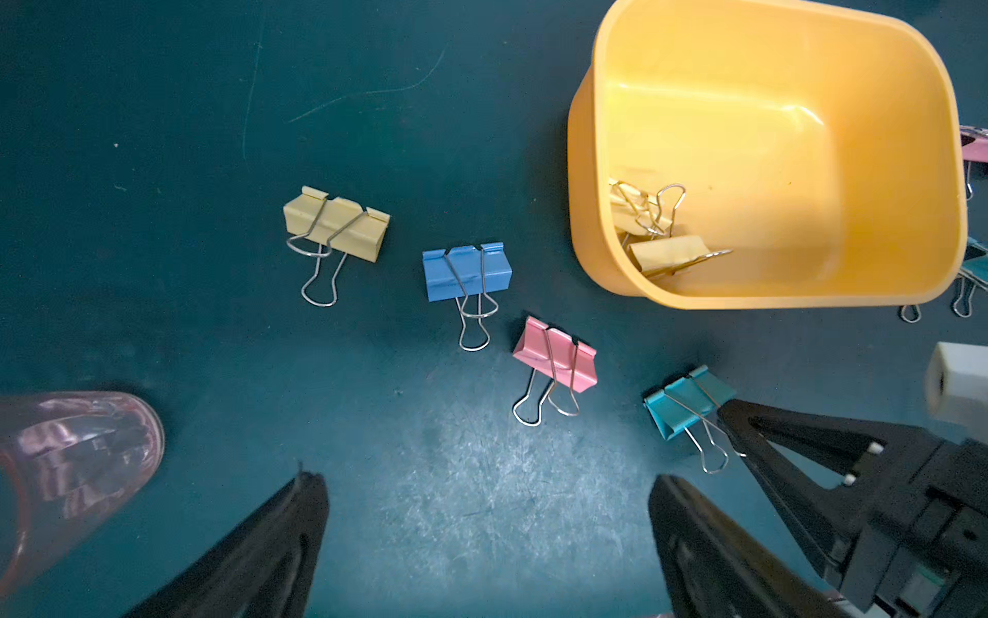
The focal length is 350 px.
range to the blue clip at (444, 288) from gripper tips ... 12.6 centimeters
lateral gap from the gripper to the teal binder clip at (681, 406) ... right 12.7 centimeters
lateral correction for the pink binder clip at (547, 348) ... right 3.6 centimeters
the teal binder clip at (681, 406) along-axis offset from fingertips ... 11.1 centimeters
axial distance tip to the pink binder clip at (547, 348) ... 11.5 centimeters
